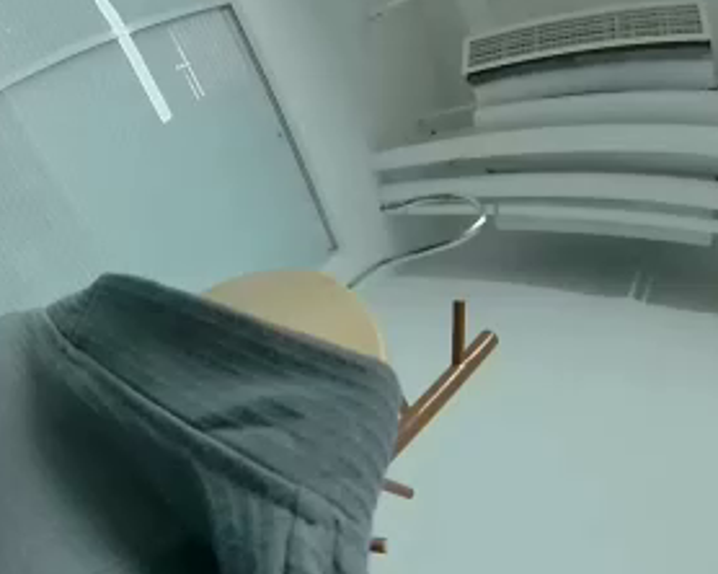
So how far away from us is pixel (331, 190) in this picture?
147.2 centimeters
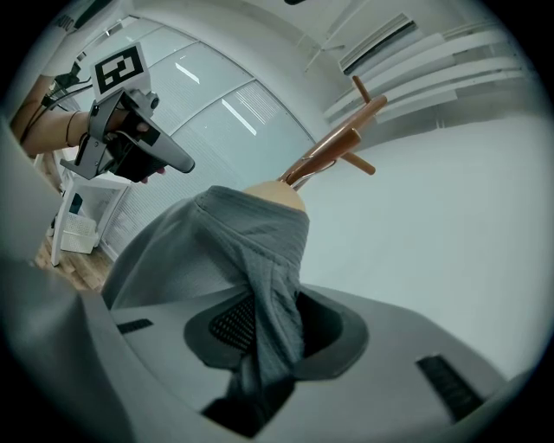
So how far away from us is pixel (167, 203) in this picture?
80.4 centimeters
